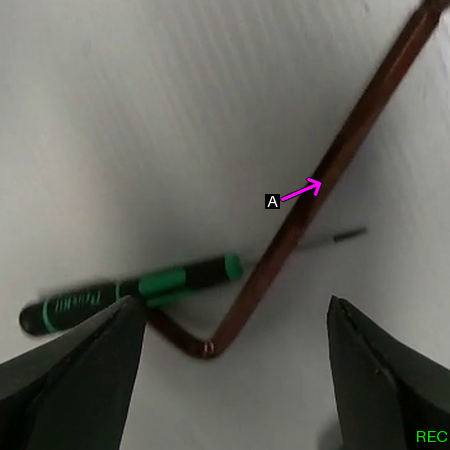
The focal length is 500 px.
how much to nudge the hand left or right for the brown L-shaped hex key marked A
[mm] 28 right
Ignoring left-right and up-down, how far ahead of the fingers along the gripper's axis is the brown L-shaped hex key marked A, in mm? 45
